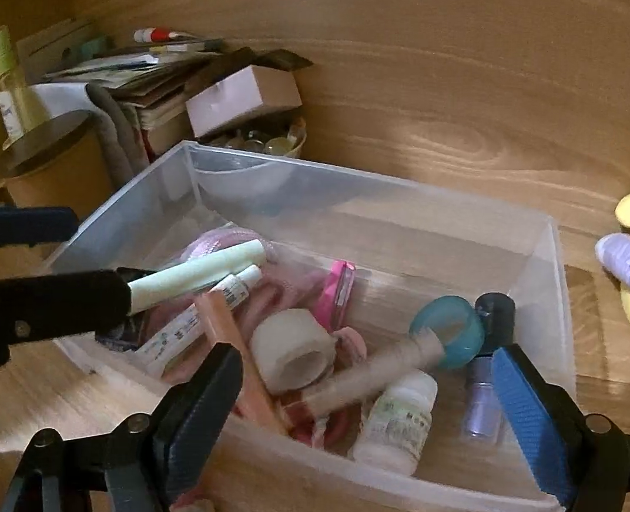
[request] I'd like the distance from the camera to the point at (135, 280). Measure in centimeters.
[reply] 17.2 centimeters
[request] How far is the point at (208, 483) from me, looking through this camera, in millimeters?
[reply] 154 millimeters
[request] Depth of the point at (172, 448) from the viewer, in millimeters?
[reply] 68 millimeters
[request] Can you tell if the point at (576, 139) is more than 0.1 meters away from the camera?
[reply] Yes
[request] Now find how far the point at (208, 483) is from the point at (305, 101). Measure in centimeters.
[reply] 30.4 centimeters
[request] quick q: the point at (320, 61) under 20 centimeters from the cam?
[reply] No
